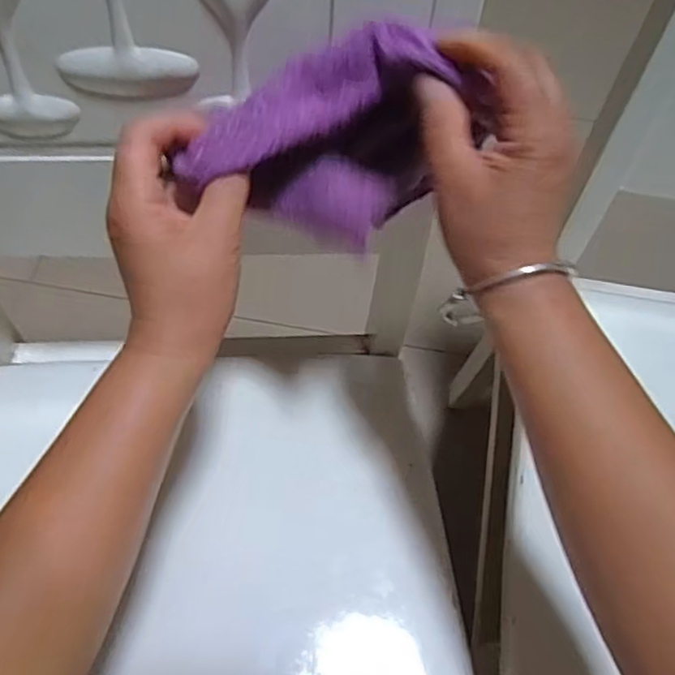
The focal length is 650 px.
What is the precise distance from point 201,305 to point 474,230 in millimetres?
139

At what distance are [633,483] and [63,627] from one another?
0.269 metres

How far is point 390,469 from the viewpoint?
537 millimetres

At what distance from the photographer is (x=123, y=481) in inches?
12.27

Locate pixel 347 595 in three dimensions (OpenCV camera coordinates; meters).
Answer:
(0.008, 0.195, 0.489)

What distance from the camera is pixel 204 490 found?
0.514 m

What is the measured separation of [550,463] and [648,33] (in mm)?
330

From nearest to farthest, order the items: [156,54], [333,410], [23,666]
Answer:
[23,666]
[156,54]
[333,410]

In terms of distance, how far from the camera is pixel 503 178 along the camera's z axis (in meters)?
0.302

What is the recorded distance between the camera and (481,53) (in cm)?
29.8

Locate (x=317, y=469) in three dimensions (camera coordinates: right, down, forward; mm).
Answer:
(-16, 108, 530)

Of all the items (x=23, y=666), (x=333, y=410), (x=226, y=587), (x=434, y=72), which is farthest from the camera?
(x=333, y=410)

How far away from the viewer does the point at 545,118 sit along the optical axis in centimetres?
29.6

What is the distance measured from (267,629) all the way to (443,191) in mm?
342

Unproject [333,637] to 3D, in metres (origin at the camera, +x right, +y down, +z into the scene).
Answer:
(-0.003, 0.221, 0.476)

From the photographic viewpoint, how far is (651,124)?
0.490m

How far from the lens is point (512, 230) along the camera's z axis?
12.20 inches

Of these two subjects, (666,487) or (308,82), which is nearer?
(666,487)

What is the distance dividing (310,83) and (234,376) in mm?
288

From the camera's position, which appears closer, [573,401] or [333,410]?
[573,401]

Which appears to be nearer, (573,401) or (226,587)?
(573,401)

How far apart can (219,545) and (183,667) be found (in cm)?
8.5

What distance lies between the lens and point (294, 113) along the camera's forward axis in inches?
12.89
